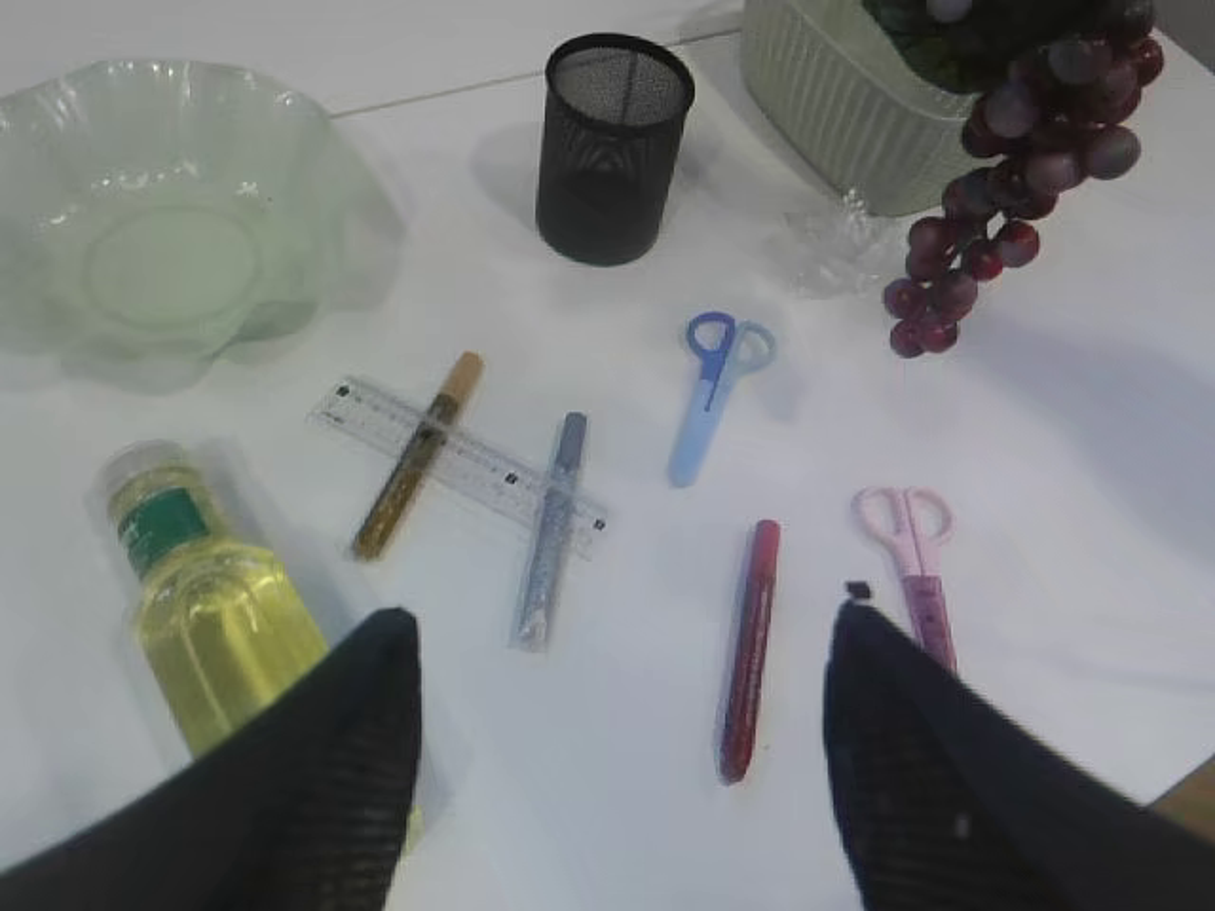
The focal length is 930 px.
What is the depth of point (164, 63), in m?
0.541
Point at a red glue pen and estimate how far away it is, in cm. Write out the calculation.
Pixel: (747, 648)
Edge pixels: (731, 783), (771, 520)
Apparent size = √((771 - 731)² + (783 - 520)²) = 266 px
Real size ≈ 12.9 cm
Distance = focal length × real size / apparent size = 930 × 12.9 / 266 = 45.1 cm
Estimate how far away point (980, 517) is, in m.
0.508
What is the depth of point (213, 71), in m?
0.548
